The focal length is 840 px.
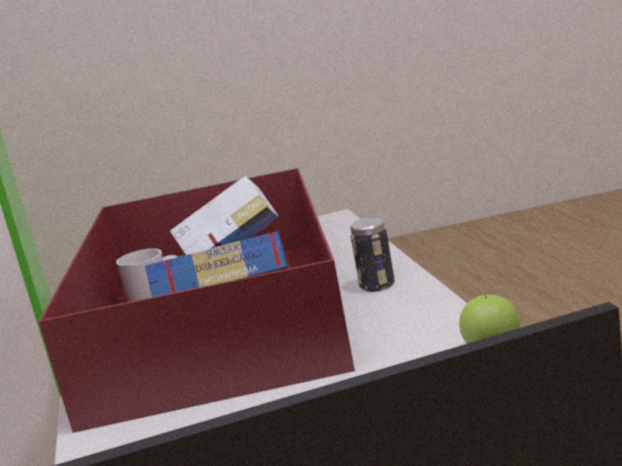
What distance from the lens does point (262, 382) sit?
1.178 metres

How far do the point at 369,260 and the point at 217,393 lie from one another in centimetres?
38.6

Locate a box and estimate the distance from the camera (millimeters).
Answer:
(226, 218), 1430 millimeters

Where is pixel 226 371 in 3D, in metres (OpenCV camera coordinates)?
(-0.117, 0.192, 1.168)

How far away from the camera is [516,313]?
1143mm

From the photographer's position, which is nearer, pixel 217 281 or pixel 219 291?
pixel 219 291

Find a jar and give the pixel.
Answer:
(372, 254)

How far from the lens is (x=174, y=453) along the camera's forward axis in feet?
2.691

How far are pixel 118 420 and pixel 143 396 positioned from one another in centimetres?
4.9

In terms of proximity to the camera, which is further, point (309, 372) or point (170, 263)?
point (170, 263)

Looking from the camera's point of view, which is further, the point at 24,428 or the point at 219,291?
the point at 24,428

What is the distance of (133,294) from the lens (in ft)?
5.052

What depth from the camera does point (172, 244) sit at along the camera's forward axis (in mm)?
1726

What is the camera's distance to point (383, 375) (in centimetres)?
85.9

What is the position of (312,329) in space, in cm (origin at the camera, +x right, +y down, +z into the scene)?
(0.2, 13.4, 116.3)

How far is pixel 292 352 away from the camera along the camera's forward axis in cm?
117.0

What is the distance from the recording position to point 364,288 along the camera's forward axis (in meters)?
1.457

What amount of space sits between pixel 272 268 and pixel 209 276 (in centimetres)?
10.1

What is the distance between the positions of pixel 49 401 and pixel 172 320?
773 mm
